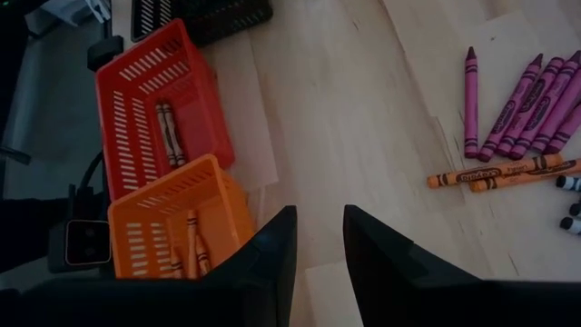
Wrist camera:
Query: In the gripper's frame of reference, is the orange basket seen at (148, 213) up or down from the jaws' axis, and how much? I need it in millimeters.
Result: It's 83 millimeters down.
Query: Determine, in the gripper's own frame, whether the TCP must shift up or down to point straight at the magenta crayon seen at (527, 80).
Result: It's up.
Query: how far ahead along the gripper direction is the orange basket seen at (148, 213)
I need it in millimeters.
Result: 145 millimeters.
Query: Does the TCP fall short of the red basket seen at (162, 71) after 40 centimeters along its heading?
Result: no
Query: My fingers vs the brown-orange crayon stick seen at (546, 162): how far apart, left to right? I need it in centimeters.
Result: Looks like 16.1 centimeters to the right.
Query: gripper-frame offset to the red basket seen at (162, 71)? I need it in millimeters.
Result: It's 152 millimeters to the left, 39 millimeters up and 239 millimeters forward in the gripper's frame.
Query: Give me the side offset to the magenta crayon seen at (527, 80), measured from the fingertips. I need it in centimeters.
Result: My estimate is 16.5 centimeters to the right.
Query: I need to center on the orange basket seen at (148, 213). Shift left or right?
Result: Left, as far as I can tell.
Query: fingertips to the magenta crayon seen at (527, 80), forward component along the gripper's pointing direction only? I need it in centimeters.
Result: Roughly 13.1 centimeters ahead of the tips.
